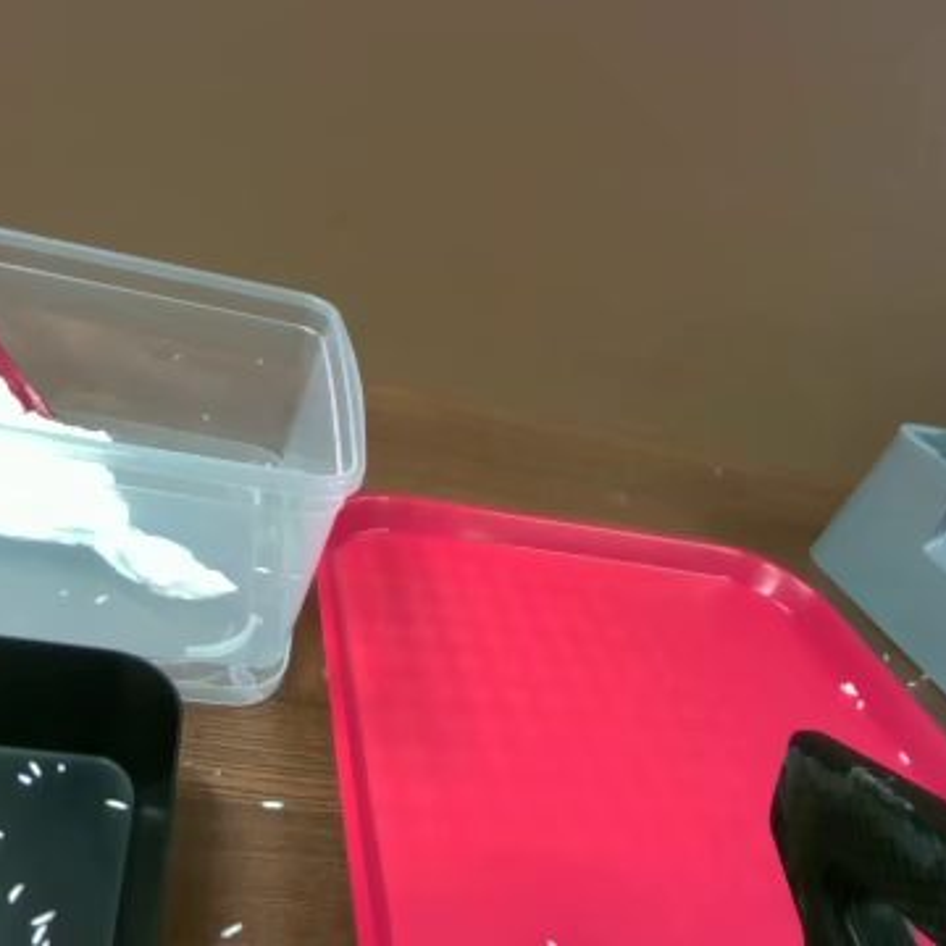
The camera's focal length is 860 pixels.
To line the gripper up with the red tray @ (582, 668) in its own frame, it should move 0.099 m right and 0.182 m down.
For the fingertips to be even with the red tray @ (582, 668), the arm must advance 0.246 m.
